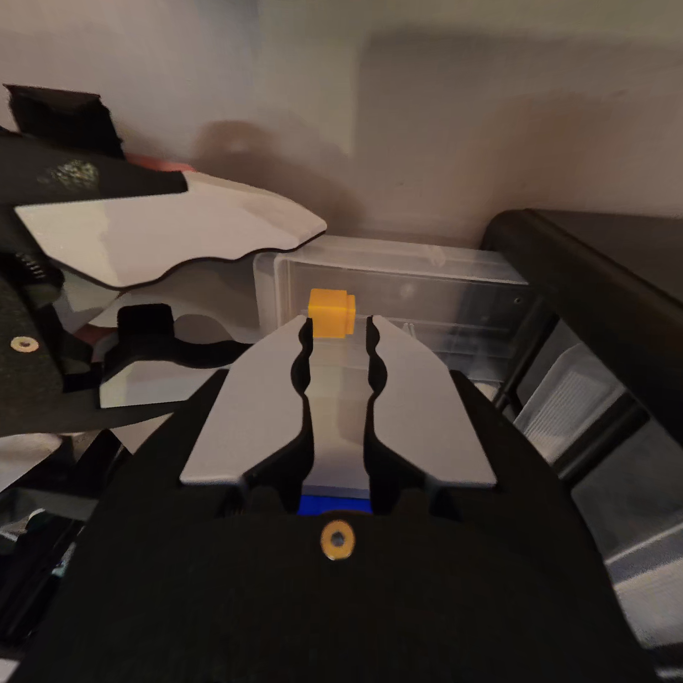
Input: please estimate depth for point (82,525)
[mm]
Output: The camera depth at point (82,525) is 830 mm.
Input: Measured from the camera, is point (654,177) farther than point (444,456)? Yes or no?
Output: yes
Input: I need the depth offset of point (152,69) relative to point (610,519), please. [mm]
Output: The range offset of point (152,69) beyond point (610,519) is 41 mm.
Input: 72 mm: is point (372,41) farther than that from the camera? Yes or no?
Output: yes
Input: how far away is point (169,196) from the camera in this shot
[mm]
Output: Point (169,196) is at a depth of 85 mm.
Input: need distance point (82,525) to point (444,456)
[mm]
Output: Measured in 3D, the distance from point (82,525) to point (444,456) is 1199 mm.
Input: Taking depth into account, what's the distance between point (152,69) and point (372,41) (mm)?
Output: From point (152,69) to point (372,41) it is 97 mm.
